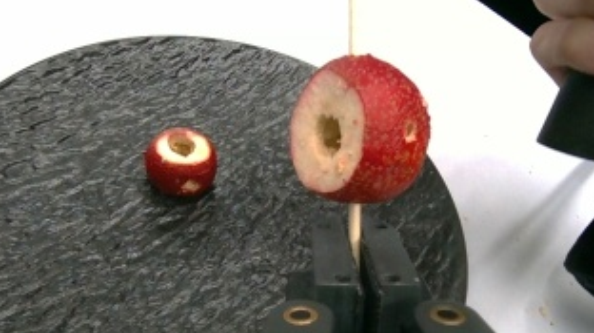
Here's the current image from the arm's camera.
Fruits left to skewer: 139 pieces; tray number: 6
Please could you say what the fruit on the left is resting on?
It is resting on a dark, round, textured surface.
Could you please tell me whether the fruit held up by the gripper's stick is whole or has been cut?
It has been cut, with a pale flat face and a hole in it.
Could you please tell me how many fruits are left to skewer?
There are 139 pieces of fruit left to skewer.
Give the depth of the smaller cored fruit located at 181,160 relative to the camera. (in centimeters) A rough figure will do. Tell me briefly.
Roughly 16 cm.
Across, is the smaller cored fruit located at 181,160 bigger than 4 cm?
no
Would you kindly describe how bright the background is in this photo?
The background is very bright and looks almost pure white.
